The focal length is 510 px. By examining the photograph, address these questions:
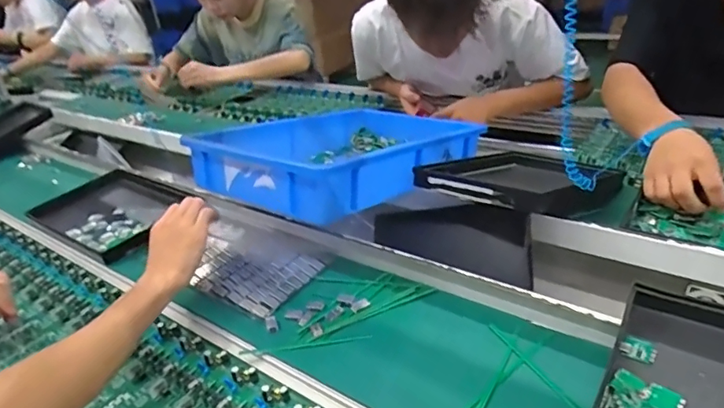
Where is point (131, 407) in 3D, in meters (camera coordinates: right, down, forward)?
(-0.251, 0.221, 0.547)

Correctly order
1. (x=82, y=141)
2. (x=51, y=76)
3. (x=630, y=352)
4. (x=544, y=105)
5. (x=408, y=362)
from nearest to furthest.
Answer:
(x=630, y=352) < (x=408, y=362) < (x=544, y=105) < (x=82, y=141) < (x=51, y=76)

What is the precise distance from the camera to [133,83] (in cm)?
199.9

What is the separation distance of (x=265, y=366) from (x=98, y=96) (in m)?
1.65

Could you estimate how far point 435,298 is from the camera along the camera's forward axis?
61.6cm

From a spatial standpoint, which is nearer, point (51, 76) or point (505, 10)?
point (505, 10)

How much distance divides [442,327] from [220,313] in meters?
0.28

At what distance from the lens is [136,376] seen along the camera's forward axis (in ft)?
1.90

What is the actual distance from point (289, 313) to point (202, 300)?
13.6 centimetres

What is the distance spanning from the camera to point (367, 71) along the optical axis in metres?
1.32

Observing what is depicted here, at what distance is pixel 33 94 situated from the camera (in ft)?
6.68

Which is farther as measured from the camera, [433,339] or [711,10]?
[711,10]

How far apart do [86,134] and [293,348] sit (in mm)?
1286

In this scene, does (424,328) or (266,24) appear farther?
(266,24)

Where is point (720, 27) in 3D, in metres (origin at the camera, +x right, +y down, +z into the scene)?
(0.668, -0.329, 0.949)

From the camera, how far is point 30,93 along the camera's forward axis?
2037 millimetres

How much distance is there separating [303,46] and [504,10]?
675 mm

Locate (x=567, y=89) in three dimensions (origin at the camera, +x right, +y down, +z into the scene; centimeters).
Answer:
(45.1, -25.1, 111.4)

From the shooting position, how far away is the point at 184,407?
52.1cm

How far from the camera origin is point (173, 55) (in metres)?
1.76

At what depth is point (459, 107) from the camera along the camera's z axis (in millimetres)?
1118

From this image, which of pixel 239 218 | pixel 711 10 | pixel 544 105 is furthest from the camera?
pixel 544 105

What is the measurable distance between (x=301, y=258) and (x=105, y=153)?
620 mm
